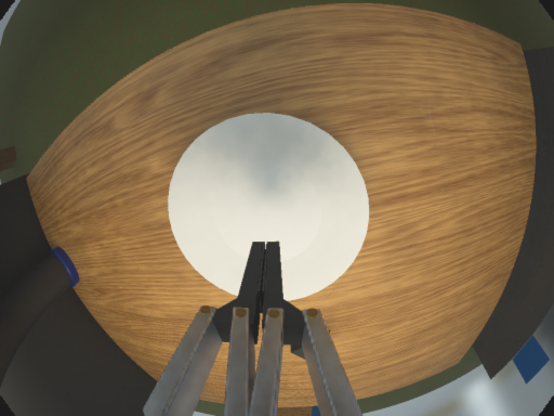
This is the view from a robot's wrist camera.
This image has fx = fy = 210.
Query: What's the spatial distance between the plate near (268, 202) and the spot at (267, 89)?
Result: 96 mm.
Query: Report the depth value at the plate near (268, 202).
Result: 180 mm.
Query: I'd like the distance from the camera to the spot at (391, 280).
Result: 208 mm.
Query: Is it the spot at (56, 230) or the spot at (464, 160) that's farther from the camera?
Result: The spot at (56, 230).
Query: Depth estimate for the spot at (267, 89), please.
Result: 151 mm.
